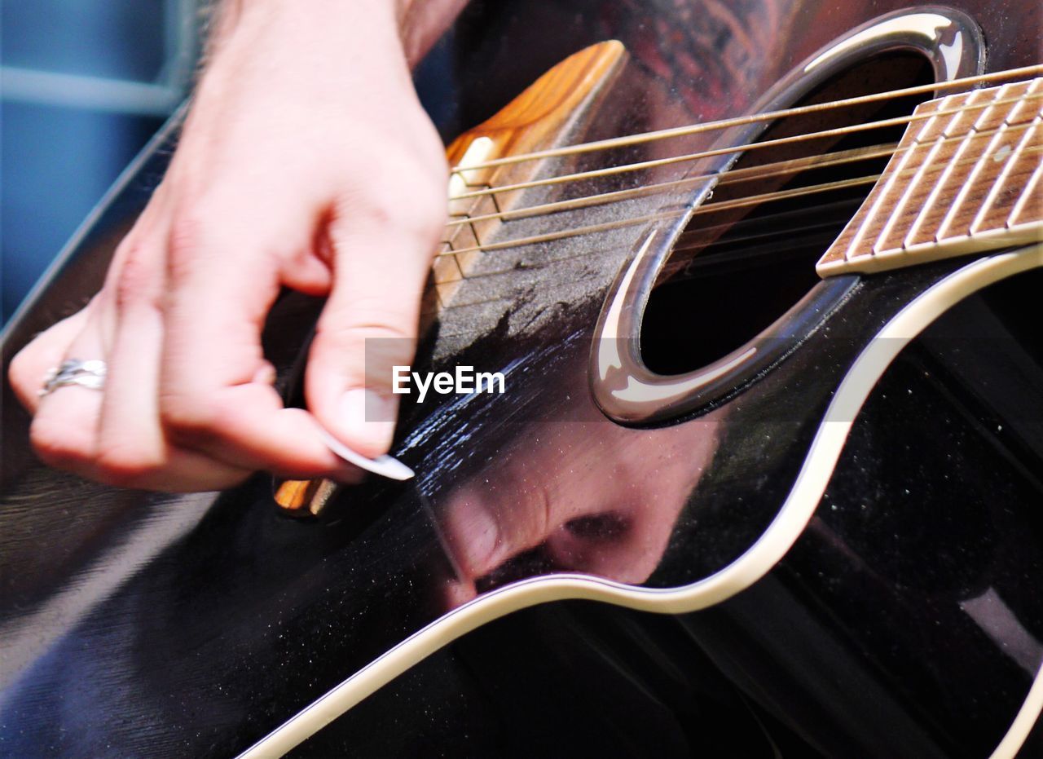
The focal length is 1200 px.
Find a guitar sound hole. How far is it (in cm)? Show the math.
Location: (775, 233)
Edge pixels: (653, 371), (909, 55)
Size in pixels = √((909 - 653)² + (371 - 55)²) = 407 px
True size ≈ 11.2 cm
Depth = focal length × true size / size in pixels = 1200 × 11.2 / 407 = 33.0 cm
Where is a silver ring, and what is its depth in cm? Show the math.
Location: (75, 375)
Edge pixels: (44, 381), (107, 368)
Size in pixels = √((107 - 44)² + (381 - 368)²) = 64 px
True size ≈ 1.8 cm
Depth = focal length × true size / size in pixels = 1200 × 1.8 / 64 = 33.8 cm
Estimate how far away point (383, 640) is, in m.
0.30
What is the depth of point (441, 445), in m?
0.32
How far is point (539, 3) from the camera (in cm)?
41.4
